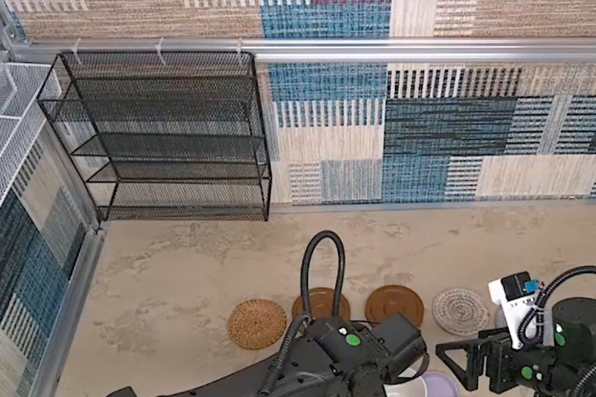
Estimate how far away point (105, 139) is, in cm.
110.2
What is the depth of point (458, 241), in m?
1.186
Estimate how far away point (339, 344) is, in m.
0.582
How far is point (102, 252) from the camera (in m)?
1.178
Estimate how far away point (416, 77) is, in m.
1.034
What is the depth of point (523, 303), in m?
0.710
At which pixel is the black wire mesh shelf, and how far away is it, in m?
(146, 131), 1.111 m
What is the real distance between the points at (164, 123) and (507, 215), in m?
0.727
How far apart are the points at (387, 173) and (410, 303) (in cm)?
31.0
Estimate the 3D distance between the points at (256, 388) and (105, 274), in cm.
73.7
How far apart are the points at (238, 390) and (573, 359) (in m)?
0.373
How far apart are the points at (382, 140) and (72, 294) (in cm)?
70.3
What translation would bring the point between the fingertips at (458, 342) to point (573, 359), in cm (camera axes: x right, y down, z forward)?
9.4, -0.4, -17.0
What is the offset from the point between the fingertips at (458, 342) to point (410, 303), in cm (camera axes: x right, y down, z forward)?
-3.8, -3.6, 25.1
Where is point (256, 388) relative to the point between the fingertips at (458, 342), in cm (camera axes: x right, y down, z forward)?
-24.0, 0.1, -29.2
